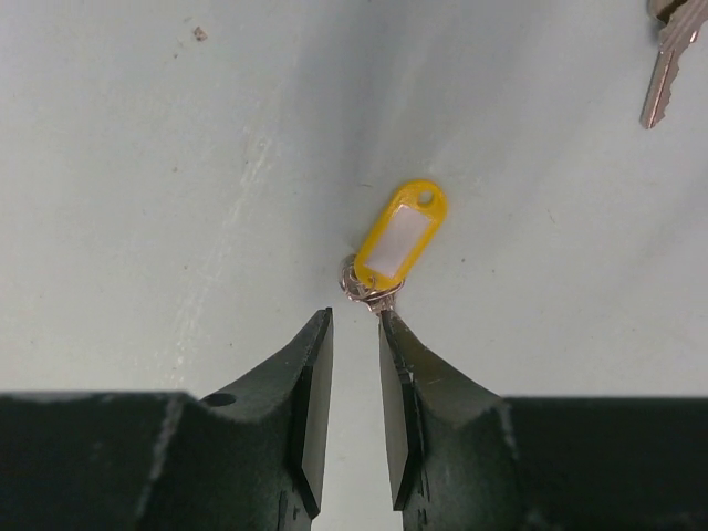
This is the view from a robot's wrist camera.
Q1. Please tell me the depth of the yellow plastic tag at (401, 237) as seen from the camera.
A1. 17.2cm.

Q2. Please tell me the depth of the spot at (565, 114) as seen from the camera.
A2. 15.3cm.

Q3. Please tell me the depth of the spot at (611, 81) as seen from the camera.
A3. 14.8cm.

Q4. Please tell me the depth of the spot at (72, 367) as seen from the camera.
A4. 20.2cm.

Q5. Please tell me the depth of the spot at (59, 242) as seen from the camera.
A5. 17.1cm.

